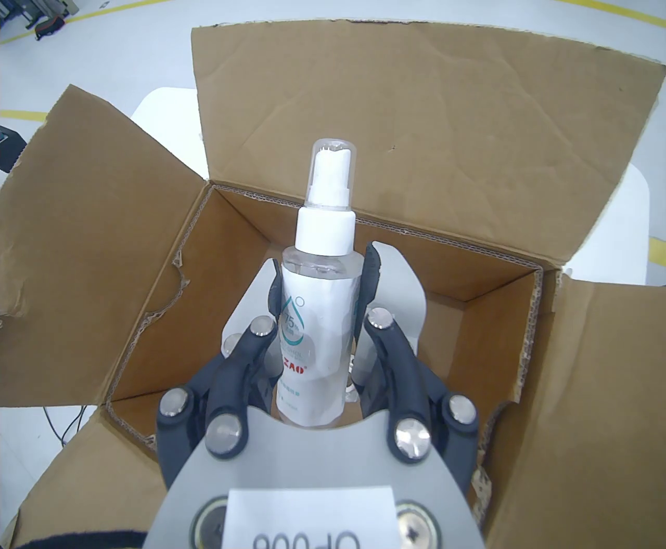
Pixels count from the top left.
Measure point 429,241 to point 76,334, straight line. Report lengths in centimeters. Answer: 27.9 cm.
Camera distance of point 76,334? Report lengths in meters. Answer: 0.181 m.
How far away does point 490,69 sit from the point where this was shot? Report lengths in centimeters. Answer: 13.0 cm.
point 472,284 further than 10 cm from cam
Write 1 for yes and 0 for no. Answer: 1
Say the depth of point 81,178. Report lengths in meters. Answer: 0.170 m.
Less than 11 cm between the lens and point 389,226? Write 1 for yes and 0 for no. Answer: 0
